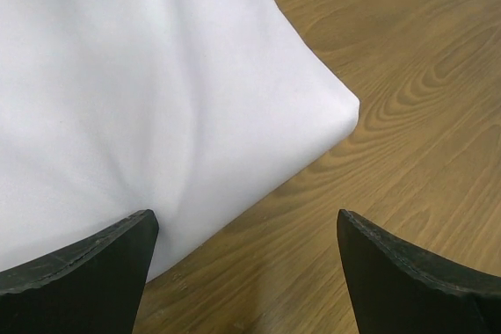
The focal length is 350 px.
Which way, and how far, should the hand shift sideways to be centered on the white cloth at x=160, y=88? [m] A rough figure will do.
0.04 metres left
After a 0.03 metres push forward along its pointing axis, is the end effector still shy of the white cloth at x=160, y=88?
yes
